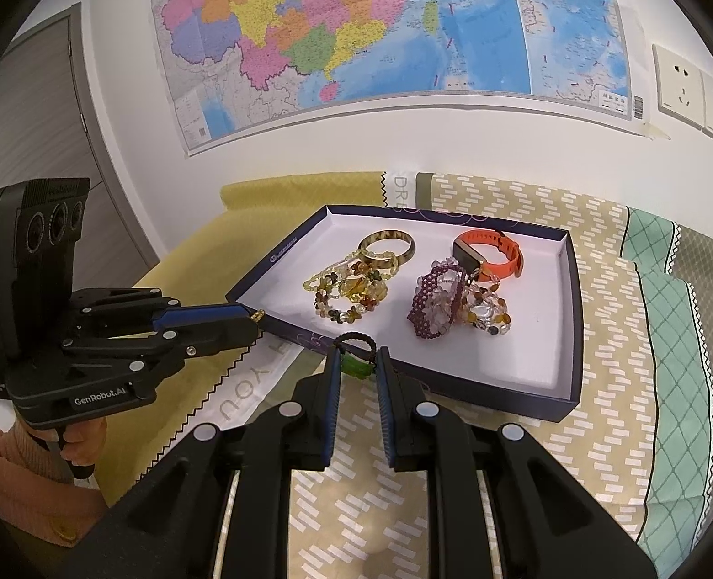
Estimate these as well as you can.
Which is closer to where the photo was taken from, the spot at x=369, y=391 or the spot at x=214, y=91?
The spot at x=369, y=391 is nearer.

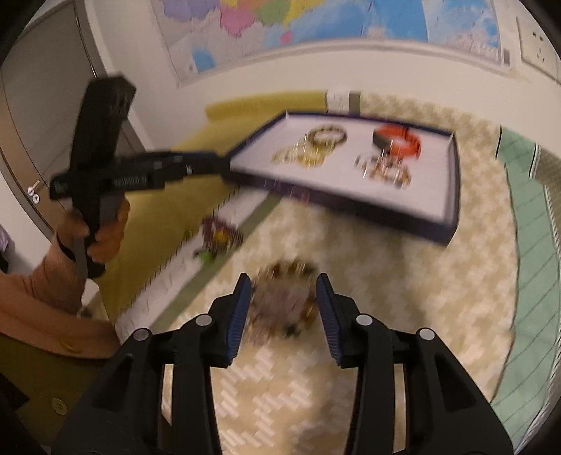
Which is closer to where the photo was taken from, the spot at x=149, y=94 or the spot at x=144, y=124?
The spot at x=149, y=94 is nearer.

